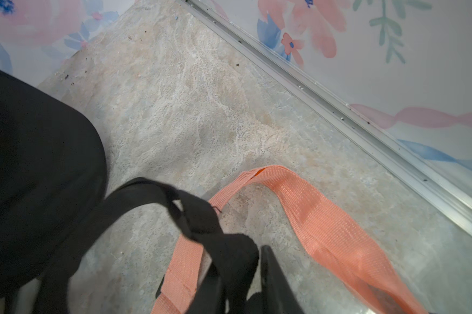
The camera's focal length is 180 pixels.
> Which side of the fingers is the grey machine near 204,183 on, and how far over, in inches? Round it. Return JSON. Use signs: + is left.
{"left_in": null}
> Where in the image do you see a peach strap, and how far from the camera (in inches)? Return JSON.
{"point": [321, 215], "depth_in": 7}
